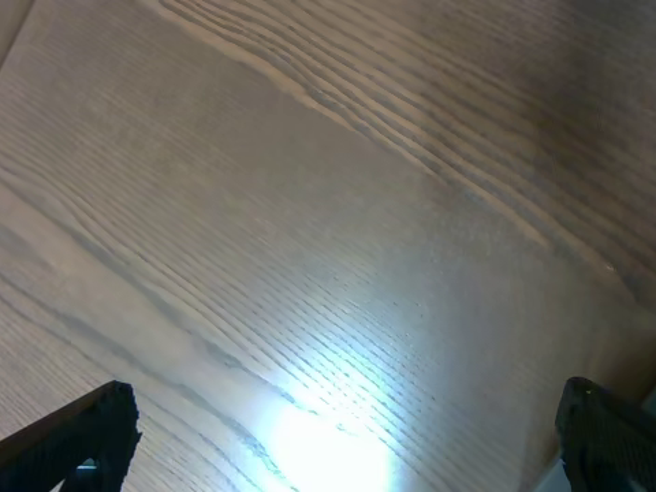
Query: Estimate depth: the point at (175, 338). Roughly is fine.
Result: I'd estimate 35 cm.
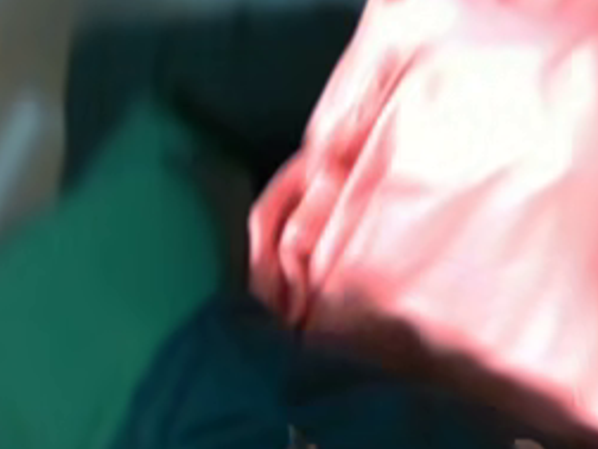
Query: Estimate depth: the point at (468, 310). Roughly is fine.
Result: I'd estimate 18 cm.
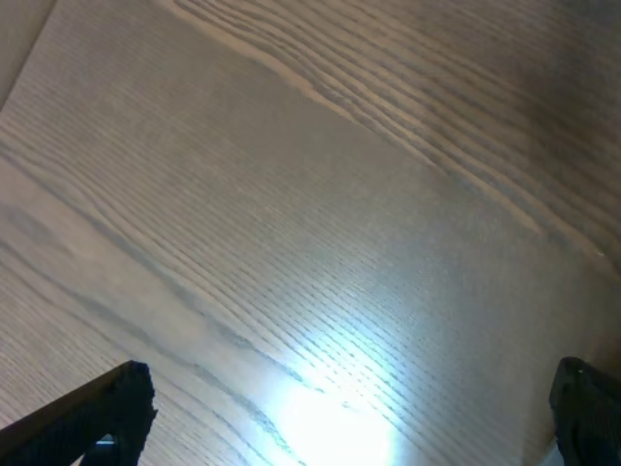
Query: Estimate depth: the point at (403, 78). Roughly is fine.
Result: I'd estimate 31 cm.
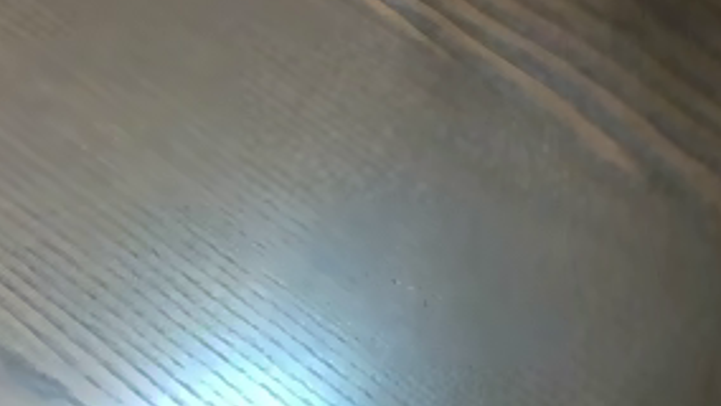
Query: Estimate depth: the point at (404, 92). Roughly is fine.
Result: I'd estimate 31 cm.
